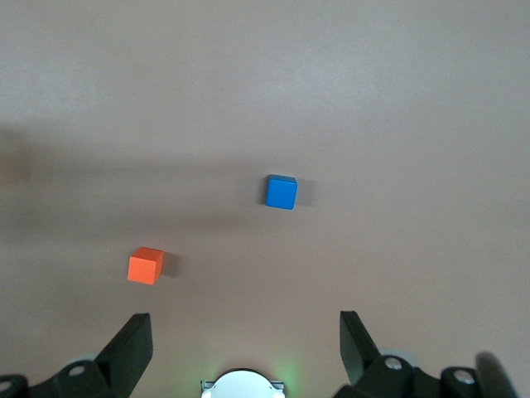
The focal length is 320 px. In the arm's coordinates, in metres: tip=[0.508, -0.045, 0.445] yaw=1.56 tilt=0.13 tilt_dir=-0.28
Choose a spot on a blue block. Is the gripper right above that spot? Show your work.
Blue block: pixel (282, 188)
Where the gripper would land: (267, 173)
Error right in the picture ≈ 0.028 m
Error up in the picture ≈ -0.019 m
Picture right, in the arm's axes = (cos(yaw), sin(yaw)) = (cos(1.56), sin(1.56)) = (0.011, 1.000)
Picture up, in the arm's axes = (-sin(yaw), cos(yaw)) = (-1.000, 0.011)
Move = error right × picture right + error up × picture up = 0.028 × (0.011, 1.000) + (-0.019) × (-1.000, 0.011) = (0.019, 0.028) m
Target = tip + move = (0.508, -0.045) + (0.019, 0.028) = (0.527, -0.017) m
Distance to move = √(0.019² + 0.028²) = 0.034 m
Lined up (within 0.02 m)? 0.034 ≥ 0.02, so no
